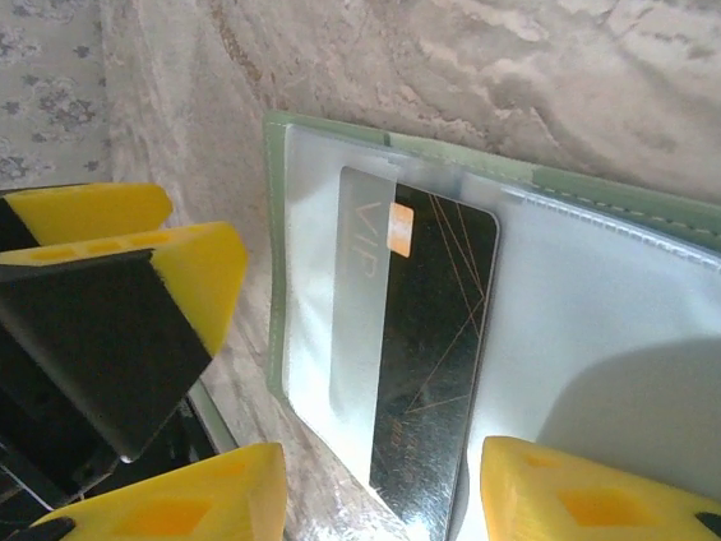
**Question:** Between pixel (452, 192) and pixel (601, 7), which is further from where the shot was taken?
**Answer:** Pixel (452, 192).

**Question:** Guess how far pixel (156, 118) is from the lens.
**Answer:** 330 millimeters.

**Question:** From where this photo was taken, how far away is pixel (398, 257)?
**Answer:** 120 millimeters.

**Question:** Which is farther from the spot the photo was taken from, pixel (439, 392) or pixel (101, 95)?
**Answer:** Pixel (101, 95).

**Question:** dist pixel (601, 7) to pixel (101, 95)?
**Answer:** 573 millimeters.

**Question:** Kindly provide the distance between pixel (452, 192) and pixel (429, 198).
**Answer:** 7 millimeters.

**Question:** Taking depth into account, what's the distance between pixel (156, 118) and pixel (398, 257)?
**Answer:** 271 millimeters.

**Question:** What distance is pixel (429, 198) from the camera at?
**Answer:** 109 millimeters.

